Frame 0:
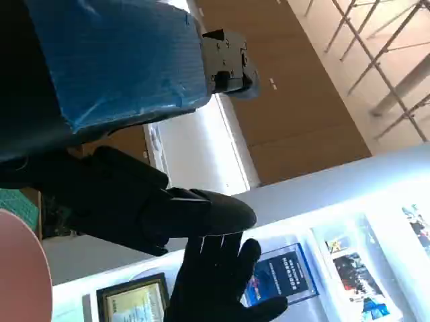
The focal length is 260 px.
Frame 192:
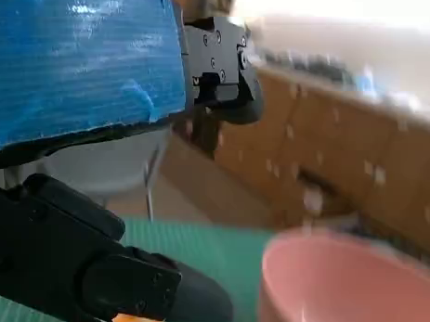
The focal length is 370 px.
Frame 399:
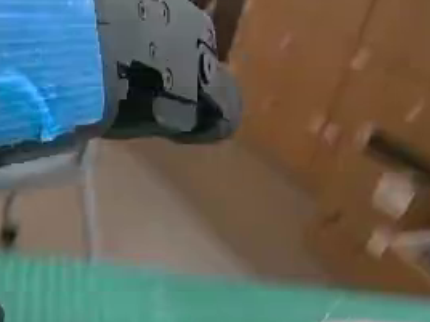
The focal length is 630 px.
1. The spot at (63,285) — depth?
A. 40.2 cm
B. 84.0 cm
A. 40.2 cm
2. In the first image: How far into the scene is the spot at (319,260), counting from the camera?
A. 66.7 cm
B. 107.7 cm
B. 107.7 cm
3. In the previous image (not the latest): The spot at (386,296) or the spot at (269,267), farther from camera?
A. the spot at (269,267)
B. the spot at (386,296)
B. the spot at (386,296)
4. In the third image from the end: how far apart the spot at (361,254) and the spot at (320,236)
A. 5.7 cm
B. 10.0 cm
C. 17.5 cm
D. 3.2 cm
C. 17.5 cm
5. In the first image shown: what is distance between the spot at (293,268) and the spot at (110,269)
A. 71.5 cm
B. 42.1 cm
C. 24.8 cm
A. 71.5 cm
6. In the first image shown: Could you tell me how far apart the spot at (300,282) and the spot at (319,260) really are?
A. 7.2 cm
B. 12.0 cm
B. 12.0 cm
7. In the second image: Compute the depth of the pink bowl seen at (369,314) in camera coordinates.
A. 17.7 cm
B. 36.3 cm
B. 36.3 cm
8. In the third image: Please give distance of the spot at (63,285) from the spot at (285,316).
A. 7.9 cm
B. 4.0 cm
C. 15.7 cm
C. 15.7 cm
